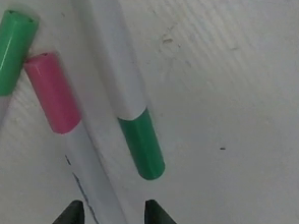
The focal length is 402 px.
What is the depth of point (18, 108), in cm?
16.3
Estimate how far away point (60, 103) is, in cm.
15.6
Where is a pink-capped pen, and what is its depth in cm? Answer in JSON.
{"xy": [74, 153], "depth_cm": 17.2}
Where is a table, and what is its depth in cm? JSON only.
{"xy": [293, 50], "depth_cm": 15.8}
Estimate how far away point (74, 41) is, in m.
0.152
